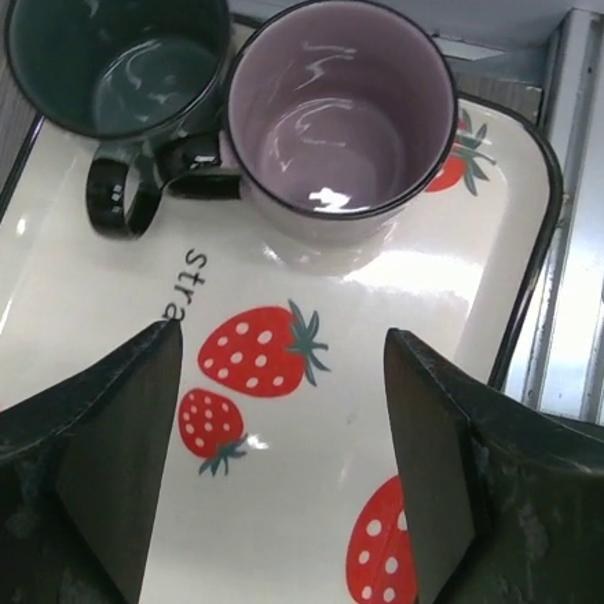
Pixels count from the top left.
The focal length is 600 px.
Query: Which side of the frame, left or right, is free of the dark mug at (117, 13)?
Options: left | right
Result: right
Query: If an object sitting exactly at the photo's centre swapped places with the dark mug, which way would that object move, left or right?
Options: left | right
Result: left
